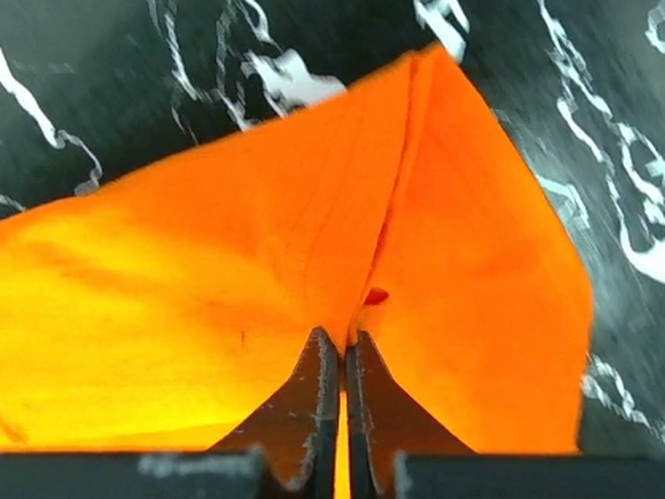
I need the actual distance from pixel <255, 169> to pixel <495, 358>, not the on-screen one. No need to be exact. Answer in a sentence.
In the real scene, pixel <255, 169> and pixel <495, 358> are separated by 4 inches, point to point.
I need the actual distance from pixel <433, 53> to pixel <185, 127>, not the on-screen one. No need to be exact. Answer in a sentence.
In the real scene, pixel <433, 53> and pixel <185, 127> are separated by 4 inches, point to point.
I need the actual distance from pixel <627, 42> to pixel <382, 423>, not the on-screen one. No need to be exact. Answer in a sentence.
In the real scene, pixel <627, 42> and pixel <382, 423> are separated by 6 inches, point to point.
